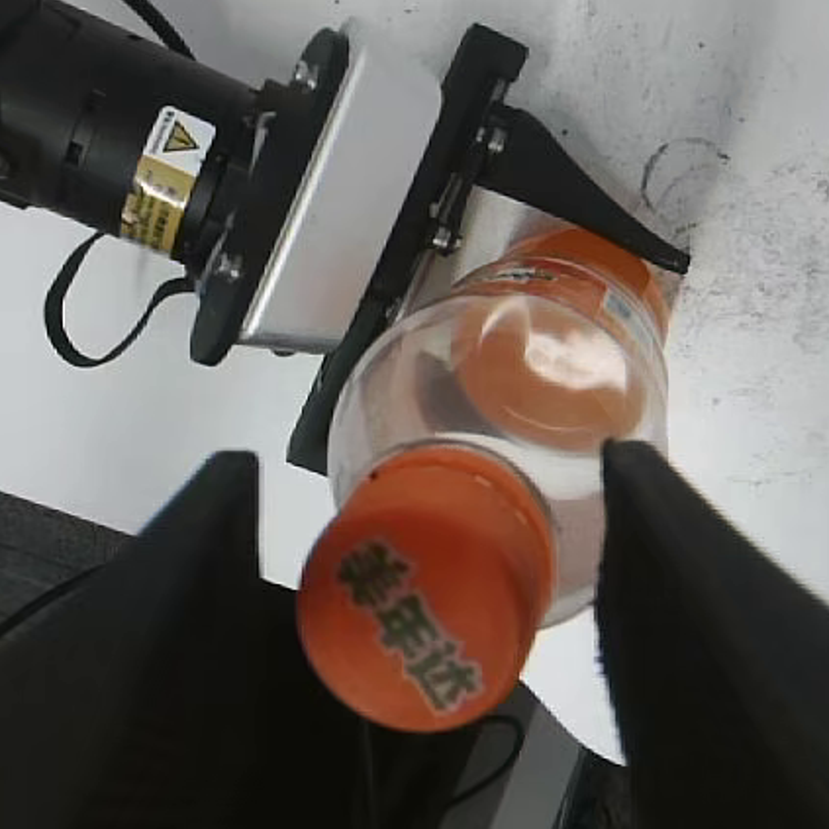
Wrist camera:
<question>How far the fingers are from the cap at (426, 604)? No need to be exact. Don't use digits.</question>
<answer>Seventeen millimetres.</answer>
